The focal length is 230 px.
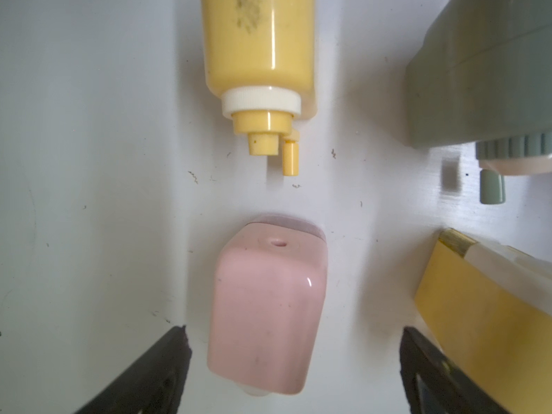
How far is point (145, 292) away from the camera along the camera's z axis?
0.213 m

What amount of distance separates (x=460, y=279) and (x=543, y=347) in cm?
4.2

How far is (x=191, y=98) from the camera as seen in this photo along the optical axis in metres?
0.174

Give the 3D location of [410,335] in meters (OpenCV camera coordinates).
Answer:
(0.048, 0.043, 0.080)

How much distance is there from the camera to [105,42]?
0.182 metres

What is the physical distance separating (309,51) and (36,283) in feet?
0.999

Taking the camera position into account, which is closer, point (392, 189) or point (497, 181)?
point (497, 181)

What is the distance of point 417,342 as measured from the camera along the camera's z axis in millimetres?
77

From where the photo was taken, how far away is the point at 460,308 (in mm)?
111

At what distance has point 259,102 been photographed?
0.094 m

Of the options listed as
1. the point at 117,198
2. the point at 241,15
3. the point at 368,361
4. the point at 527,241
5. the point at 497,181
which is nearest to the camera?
the point at 241,15

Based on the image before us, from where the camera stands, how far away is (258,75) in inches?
3.46

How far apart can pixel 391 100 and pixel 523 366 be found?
0.456 feet

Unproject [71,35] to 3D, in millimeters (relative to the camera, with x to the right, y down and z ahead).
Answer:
(-152, -120, 187)

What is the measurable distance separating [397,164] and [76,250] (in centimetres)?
27.4

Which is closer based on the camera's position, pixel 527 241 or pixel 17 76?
pixel 527 241

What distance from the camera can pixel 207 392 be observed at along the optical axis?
21.7 centimetres
